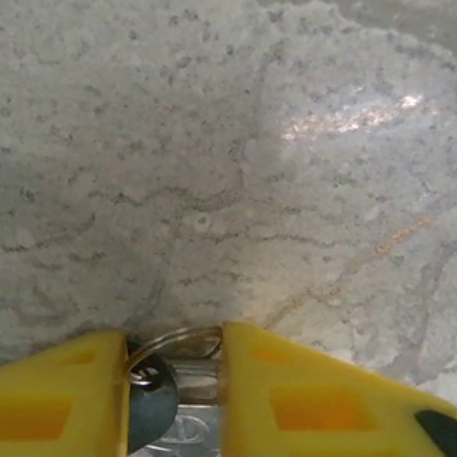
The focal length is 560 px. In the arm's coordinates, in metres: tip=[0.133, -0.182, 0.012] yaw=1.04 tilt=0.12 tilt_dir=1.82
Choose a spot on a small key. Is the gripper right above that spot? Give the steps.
Small key: at (161, 410)
Where the gripper would land: (167, 357)
Gap right in the image ≈ -0.001 m
Gap up in the image ≈ -0.009 m
Image right, in the arm's axes = (cos(yaw), sin(yaw)) = (cos(1.04), sin(1.04)) = (0.506, 0.862)
Image up, in the arm's axes = (-sin(yaw), cos(yaw)) = (-0.862, 0.506)
Move = gap right × image right + gap up × image up = -0.001 × (0.506, 0.862) + (-0.009) × (-0.862, 0.506) = (0.007, -0.005) m
New position = tip + move = (0.133, -0.182) + (0.007, -0.005) = (0.140, -0.187) m
Distance to move = √(0.007² + (-0.005)²) = 0.009 m
Lined up (within 0.02 m)? 0.009 < 0.02, so yes
